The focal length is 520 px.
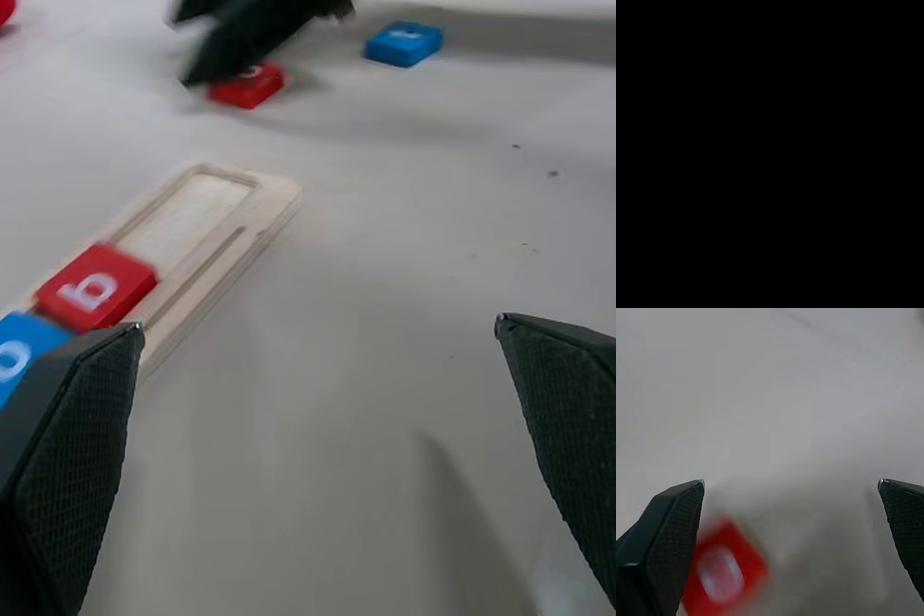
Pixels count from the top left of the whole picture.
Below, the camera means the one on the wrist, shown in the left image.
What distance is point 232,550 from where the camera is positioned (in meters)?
0.11

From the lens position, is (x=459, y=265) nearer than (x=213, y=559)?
No

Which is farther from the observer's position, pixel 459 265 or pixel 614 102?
pixel 614 102

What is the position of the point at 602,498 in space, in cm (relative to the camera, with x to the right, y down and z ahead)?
(4.1, 2.6, 7.3)

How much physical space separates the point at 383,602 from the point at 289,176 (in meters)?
0.16

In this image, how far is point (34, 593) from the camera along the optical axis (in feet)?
0.20

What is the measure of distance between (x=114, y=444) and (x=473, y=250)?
0.13m

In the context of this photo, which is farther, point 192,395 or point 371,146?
point 371,146

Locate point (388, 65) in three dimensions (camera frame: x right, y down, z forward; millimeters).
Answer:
(42, -126, 269)

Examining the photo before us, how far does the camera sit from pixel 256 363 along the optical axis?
0.15 m

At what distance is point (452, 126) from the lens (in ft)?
0.73

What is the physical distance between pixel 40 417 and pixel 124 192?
166 mm

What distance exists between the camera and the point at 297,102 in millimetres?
250

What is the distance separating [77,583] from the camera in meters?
0.07

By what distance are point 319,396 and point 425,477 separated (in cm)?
3.4

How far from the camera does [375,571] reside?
109 mm

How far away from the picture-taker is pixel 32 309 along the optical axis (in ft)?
0.53
